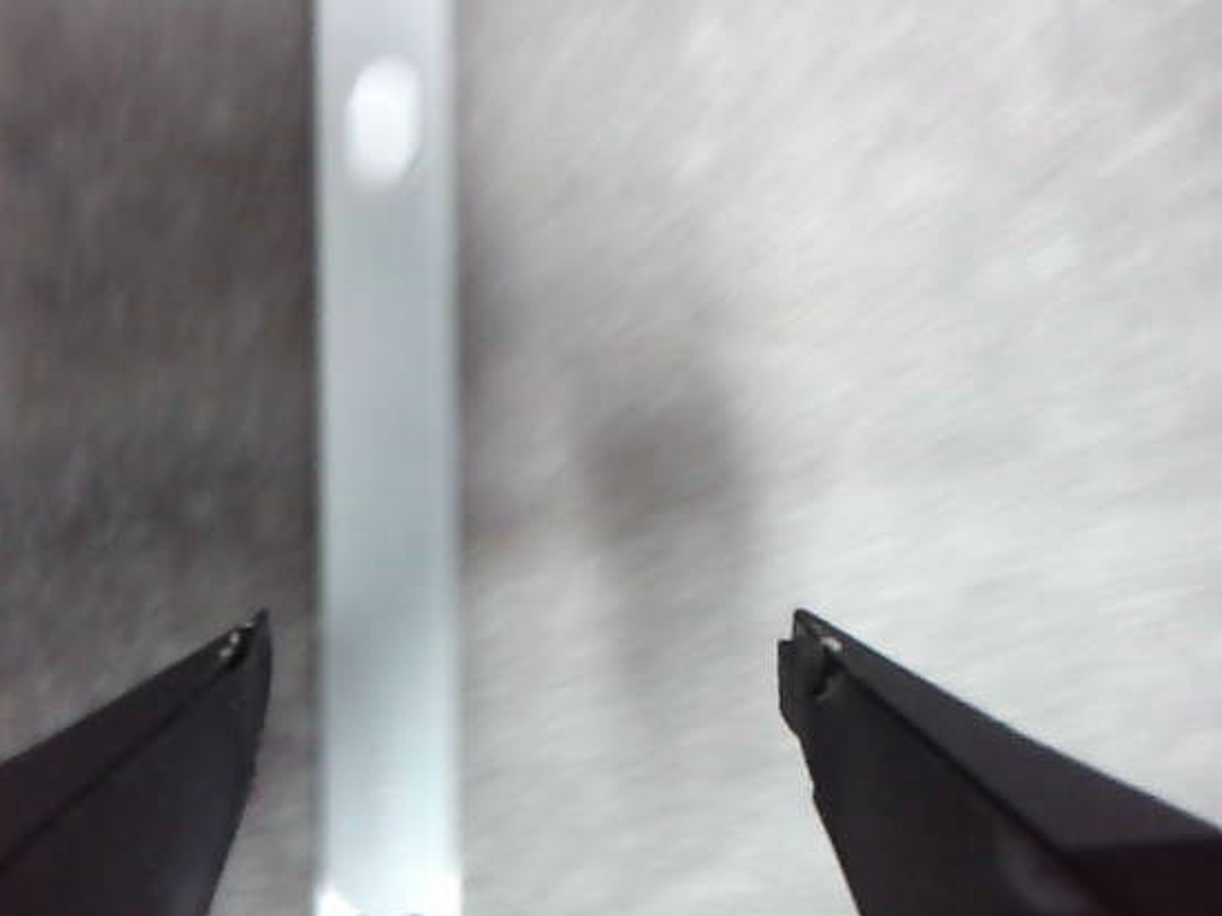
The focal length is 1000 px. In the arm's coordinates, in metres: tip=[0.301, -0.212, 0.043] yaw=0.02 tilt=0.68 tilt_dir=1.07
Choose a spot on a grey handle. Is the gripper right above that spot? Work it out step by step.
Grey handle: at (384, 446)
Going straight down, the gripper lands at: (460, 653)
Error right in the image: about -0.013 m
Error up in the image: about 0.032 m
Image right, in the arm's axes = (cos(yaw), sin(yaw)) = (cos(0.02), sin(0.02)) = (1.000, 0.020)
Image up, in the arm's axes = (-sin(yaw), cos(yaw)) = (-0.020, 1.000)
Move = error right * image right + error up * image up = -0.013 * (1.000, 0.020) + 0.032 * (-0.020, 1.000) = (-0.014, 0.032) m
New position = tip + move = (0.301, -0.212) + (-0.014, 0.032) = (0.287, -0.180) m
Distance to move = sqrt((-0.014)^2 + 0.032^2) = 0.035 m
Lined up (within 0.02 m)? 0.035 >= 0.02, so no
